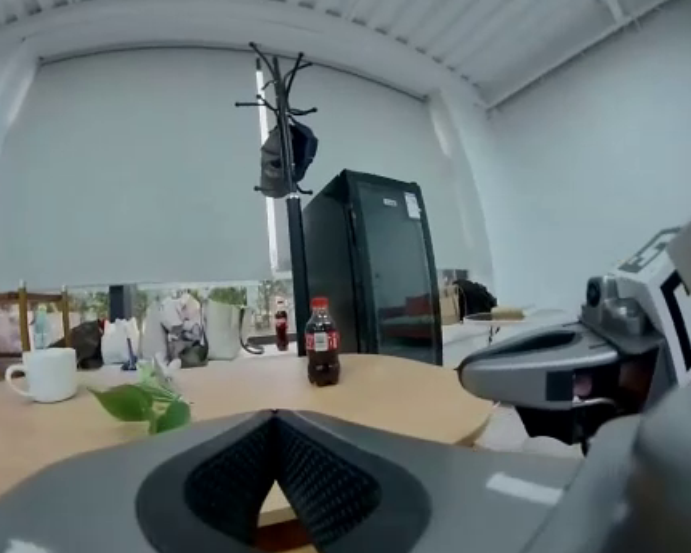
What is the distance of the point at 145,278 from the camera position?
0.907 meters

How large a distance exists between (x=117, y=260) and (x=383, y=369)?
125.1cm

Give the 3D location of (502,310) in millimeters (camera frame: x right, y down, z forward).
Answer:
(963, 188, 1434)

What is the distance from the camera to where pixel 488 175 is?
229.6 centimetres

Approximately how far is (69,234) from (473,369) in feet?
5.114

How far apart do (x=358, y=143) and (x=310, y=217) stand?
1017mm

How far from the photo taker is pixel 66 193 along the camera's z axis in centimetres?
70.7

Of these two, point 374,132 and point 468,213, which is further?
point 468,213

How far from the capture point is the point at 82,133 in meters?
0.764

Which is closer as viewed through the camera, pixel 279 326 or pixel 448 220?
pixel 279 326

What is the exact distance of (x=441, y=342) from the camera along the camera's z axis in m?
0.958

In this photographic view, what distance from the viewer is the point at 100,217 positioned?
81.0 cm

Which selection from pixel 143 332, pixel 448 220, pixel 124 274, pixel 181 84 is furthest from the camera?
pixel 448 220

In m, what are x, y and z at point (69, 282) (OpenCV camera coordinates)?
(-1.300, 0.007, 0.688)

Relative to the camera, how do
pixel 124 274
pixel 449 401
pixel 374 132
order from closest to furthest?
pixel 449 401
pixel 124 274
pixel 374 132

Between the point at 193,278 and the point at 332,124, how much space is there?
4.700 feet

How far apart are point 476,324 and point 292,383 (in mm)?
1184

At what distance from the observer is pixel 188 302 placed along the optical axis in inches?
35.77

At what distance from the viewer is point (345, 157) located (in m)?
1.627

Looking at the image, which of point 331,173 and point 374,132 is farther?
point 374,132

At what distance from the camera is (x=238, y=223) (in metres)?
1.201

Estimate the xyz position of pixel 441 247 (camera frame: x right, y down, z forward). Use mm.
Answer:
(779, -233, 1999)

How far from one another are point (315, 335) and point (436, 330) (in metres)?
0.679
